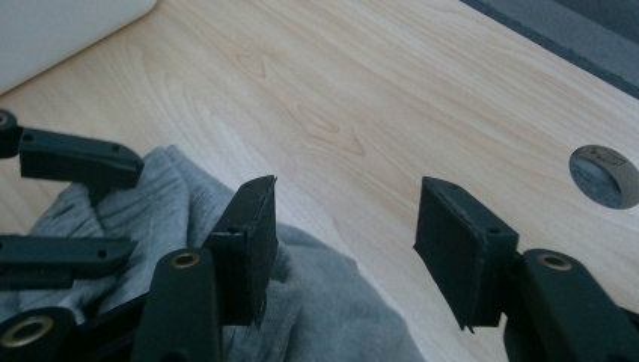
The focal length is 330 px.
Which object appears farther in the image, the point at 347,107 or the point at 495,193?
the point at 347,107

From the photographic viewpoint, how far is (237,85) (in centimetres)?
24.7

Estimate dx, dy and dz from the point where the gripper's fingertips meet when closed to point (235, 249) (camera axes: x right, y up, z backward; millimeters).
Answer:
(-28, -9, 39)

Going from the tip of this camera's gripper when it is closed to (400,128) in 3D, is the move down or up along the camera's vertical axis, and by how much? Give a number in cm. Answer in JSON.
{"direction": "up", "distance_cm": 4.4}

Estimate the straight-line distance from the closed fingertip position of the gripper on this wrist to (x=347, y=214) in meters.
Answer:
0.10

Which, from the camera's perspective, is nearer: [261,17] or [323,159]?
[323,159]

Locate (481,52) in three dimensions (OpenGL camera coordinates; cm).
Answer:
(13.6, 10.8, -27.2)

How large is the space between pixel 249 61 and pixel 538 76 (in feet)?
0.77

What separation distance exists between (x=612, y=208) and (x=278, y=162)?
8.89 inches

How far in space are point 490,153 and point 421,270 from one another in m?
0.10

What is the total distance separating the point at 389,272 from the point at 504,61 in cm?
20.4

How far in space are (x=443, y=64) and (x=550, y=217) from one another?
0.14 m

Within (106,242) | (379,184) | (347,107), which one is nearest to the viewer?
(106,242)

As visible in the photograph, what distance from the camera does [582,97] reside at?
0.839 feet

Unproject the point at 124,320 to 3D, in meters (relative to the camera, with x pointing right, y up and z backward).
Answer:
(-0.037, -0.027, -0.062)

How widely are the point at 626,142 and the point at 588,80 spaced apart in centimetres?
5.9

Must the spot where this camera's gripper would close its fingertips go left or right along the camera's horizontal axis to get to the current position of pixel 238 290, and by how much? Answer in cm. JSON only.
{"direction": "left", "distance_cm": 2.7}

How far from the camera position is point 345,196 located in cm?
21.2

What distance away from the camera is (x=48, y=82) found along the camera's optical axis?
0.24m

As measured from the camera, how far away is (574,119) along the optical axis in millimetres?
246

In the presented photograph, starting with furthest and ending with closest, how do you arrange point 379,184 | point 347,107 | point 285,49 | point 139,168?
point 285,49
point 347,107
point 379,184
point 139,168

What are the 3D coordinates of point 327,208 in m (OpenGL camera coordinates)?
(0.006, -0.018, -0.208)

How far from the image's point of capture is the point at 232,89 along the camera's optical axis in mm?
245

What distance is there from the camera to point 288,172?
0.22m

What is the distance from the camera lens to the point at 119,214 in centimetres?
14.8

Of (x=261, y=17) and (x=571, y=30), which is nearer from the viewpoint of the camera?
(x=261, y=17)

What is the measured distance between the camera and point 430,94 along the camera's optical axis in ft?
0.82
